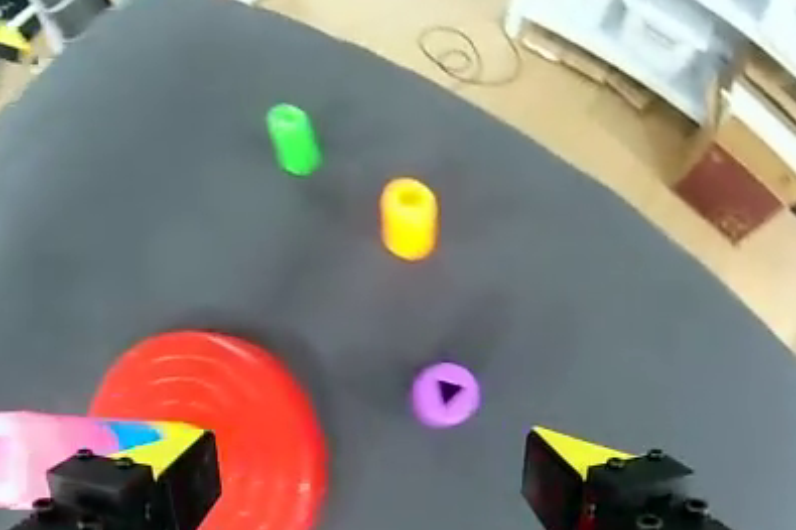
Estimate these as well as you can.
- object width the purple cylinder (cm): 4
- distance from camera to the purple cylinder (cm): 21
